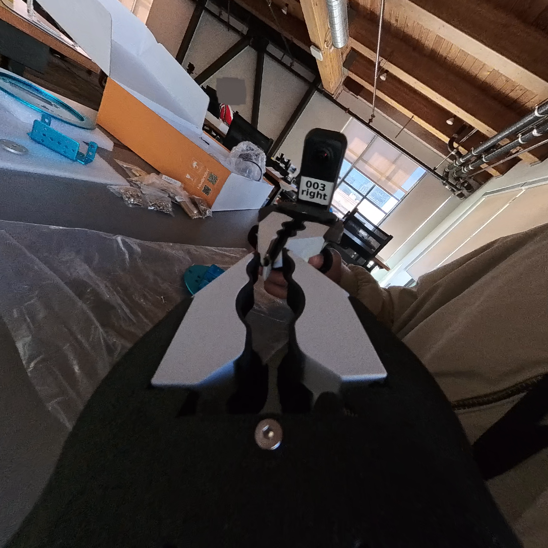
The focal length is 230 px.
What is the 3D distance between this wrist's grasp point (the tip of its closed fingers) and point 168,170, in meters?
0.399

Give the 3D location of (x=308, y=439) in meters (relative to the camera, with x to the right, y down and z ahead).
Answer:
(0.007, 0.035, 0.049)

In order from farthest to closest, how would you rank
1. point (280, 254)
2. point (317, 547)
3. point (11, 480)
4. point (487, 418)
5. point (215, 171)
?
point (215, 171) → point (487, 418) → point (280, 254) → point (11, 480) → point (317, 547)

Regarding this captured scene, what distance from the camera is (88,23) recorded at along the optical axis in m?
0.403

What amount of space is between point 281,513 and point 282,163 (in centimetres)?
479.5

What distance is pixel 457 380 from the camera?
0.226 metres

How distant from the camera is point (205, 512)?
4.0cm

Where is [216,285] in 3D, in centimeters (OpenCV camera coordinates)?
(-2.5, 0.5, 10.2)

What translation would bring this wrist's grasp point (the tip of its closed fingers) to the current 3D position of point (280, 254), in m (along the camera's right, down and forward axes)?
(0.005, 0.000, 0.014)

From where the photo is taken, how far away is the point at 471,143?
170.38 inches

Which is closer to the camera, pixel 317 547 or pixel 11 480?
pixel 317 547

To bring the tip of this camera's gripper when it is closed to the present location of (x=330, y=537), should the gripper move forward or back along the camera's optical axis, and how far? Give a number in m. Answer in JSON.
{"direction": "back", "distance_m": 0.115}

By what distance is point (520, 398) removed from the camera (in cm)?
18.1

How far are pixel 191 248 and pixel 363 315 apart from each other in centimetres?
26.3

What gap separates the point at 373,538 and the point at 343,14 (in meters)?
4.921

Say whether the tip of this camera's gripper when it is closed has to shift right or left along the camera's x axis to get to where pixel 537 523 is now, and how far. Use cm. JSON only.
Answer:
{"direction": "right", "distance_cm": 15.3}

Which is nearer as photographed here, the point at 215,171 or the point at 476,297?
the point at 476,297

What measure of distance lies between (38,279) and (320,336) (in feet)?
0.595

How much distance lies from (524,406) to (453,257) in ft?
14.556

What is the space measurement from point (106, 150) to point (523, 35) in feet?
13.865

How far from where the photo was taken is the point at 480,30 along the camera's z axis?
252.1 centimetres

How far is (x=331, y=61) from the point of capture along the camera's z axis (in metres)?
4.517

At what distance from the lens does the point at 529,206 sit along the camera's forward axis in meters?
2.940

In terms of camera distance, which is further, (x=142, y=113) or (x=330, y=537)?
(x=142, y=113)

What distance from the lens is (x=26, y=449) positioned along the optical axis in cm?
9.9

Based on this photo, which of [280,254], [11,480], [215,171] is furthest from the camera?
[215,171]

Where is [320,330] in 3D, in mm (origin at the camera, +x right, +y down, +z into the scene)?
(16, 20, 79)
